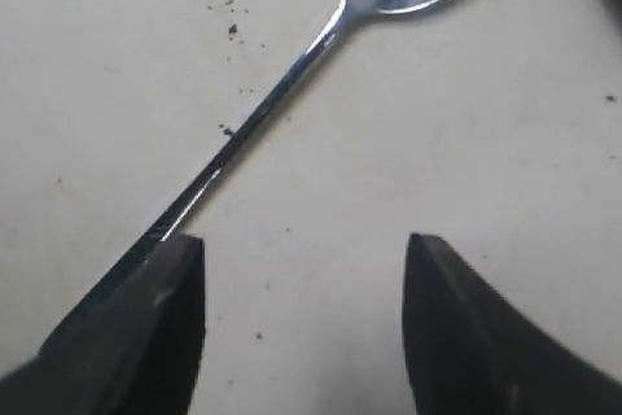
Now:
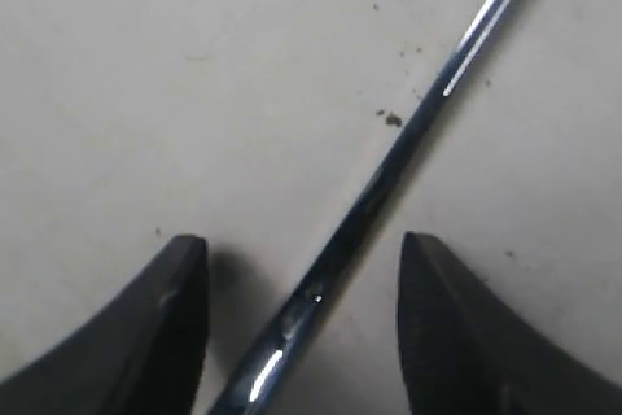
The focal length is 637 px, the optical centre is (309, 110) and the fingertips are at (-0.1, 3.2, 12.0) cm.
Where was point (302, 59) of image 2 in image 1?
[177, 83]
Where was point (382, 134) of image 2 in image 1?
[220, 139]
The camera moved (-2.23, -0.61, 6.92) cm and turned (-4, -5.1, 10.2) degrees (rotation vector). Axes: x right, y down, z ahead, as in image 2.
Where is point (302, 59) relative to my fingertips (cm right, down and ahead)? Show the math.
In image 1: (177, 83)
Lens distortion: small
Without the rotation = (177, 83) rotated by (4, 5.1, -10.2) degrees = (228, 58)
Disparity in x = 228 - 302 = -74 px
Pixels from centre = 228 - 309 = -81 px
Depth = (focal length × move right - pixels from centre × move ahead) / disparity = (637 × (-2.23) - (-81) × 6.92) / (-74) = (-1420.51 - (-560.52)) / (-74) = -859.99 / (-74) = 11.6 cm
Right of the camera = (x - centre x) × depth / focal length = (302 - 309) × 11.6 / 637 = -0.1 cm
Down from the camera = (y - centre y) × depth / focal length = (59 - 110) × 11.6 / 637 = -0.9 cm
Offset = (right, down, depth) - fingertips = (-0.1, -0.9, 11.6) - (-0.1, 3.2, 12.0) = (0.0, -4.1, -0.4) cm
Would closing now pinch that exact spot? no
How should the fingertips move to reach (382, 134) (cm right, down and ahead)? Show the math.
In image 1: (220, 139)
Lens distortion: small
Without the rotation = (220, 139) rotated by (4, 5.1, -10.2) degrees = (280, 105)
Disparity in x = 280 - 382 = -102 px
Pixels from centre = 280 - 309 = -29 px
Depth = (focal length × move right - pixels from centre × move ahead) / disparity = (637 × (-2.23) - (-29) × 6.92) / (-102) = (-1420.51 - (-200.68)) / (-102) = -1219.83 / (-102) = 12.0 cm
Right of the camera = (x - centre x) × depth / focal length = (382 - 309) × 12.0 / 637 = 1.4 cm
Down from the camera = (y - centre y) × depth / focal length = (134 - 110) × 12.0 / 637 = 0.5 cm
Offset = (right, down, depth) - fingertips = (1.4, 0.5, 12.0) - (-0.1, 3.2, 12.0) = (1.5, -2.7, 0.0) cm
Would closing now pinch that exact spot? no
